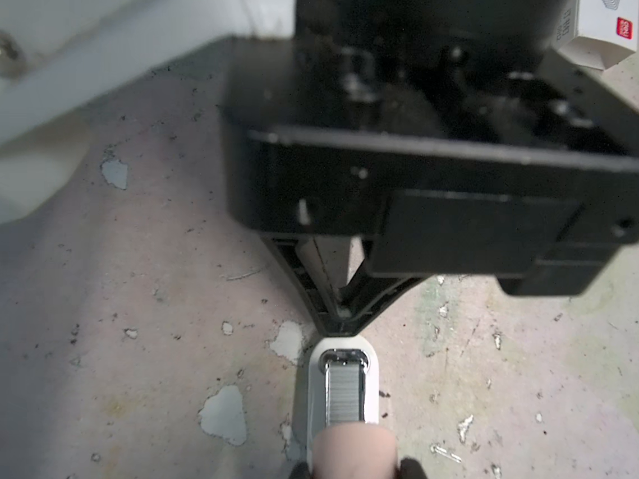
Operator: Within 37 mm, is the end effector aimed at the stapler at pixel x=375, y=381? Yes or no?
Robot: Yes.
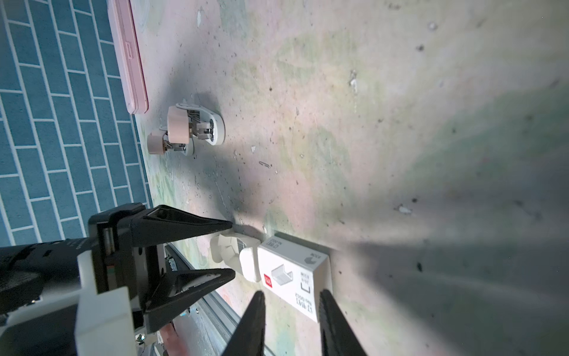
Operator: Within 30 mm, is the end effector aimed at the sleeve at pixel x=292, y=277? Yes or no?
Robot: Yes.
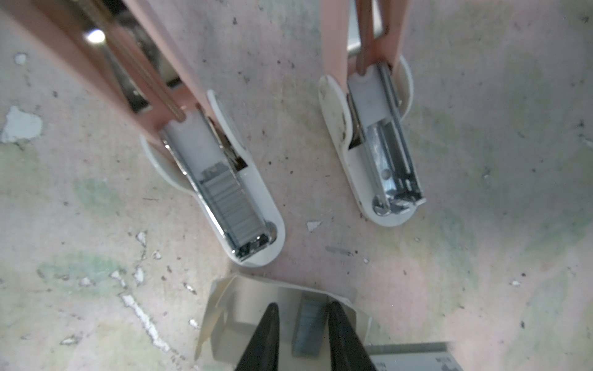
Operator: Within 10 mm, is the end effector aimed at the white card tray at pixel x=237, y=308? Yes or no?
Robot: No.
